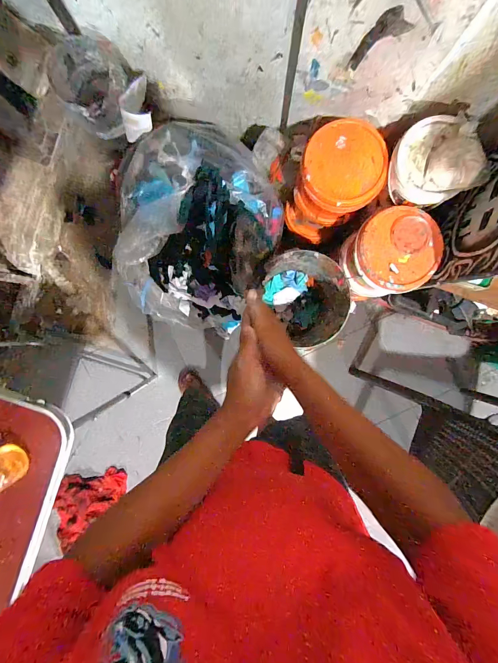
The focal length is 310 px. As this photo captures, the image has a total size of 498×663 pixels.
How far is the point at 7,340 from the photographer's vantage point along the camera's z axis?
47.59 inches

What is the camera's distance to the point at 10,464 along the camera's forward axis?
0.657 m

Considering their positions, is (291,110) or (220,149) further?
(220,149)

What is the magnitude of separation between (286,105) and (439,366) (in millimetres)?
1132

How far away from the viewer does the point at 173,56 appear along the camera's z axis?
1.014 metres

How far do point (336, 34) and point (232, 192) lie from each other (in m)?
0.417

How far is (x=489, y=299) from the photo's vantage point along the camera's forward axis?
3.361 ft

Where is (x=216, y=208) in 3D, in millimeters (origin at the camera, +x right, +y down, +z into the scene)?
(-95, -356, 909)

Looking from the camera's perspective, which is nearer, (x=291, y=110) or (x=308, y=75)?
(x=308, y=75)

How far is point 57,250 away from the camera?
1311 mm

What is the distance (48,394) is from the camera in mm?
1304

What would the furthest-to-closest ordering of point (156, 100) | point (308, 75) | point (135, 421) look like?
point (135, 421), point (156, 100), point (308, 75)

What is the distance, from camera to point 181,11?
85.5 centimetres

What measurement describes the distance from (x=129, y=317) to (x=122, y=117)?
71.1 centimetres

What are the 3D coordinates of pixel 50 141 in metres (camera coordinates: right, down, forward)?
(-0.731, -0.701, 1.155)

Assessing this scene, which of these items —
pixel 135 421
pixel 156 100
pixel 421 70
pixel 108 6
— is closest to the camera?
pixel 421 70

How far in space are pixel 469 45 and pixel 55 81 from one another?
4.085 ft

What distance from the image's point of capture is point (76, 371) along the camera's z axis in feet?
4.411

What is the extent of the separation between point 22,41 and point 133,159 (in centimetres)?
49.6

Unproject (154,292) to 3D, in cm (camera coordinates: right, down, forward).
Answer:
(-33.7, -14.0, 111.7)

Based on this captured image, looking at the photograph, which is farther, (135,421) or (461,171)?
(135,421)

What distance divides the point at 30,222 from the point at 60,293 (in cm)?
28.5

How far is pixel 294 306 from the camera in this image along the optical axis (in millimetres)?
1285
